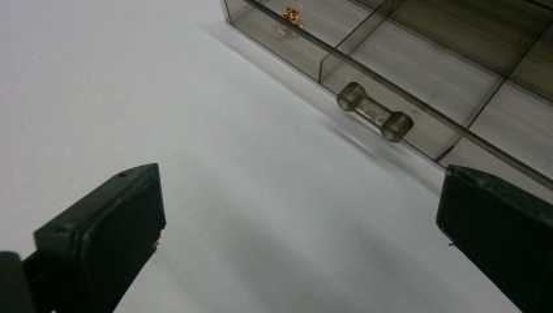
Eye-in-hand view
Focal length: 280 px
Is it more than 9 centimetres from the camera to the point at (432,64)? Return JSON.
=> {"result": true}
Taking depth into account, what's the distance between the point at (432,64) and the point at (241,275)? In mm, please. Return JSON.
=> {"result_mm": 151}
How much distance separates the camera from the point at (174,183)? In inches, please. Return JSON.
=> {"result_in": 5}
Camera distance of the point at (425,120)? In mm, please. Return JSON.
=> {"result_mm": 121}
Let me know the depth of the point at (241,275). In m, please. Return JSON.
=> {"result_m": 0.12}
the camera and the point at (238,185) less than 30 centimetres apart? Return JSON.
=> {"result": true}
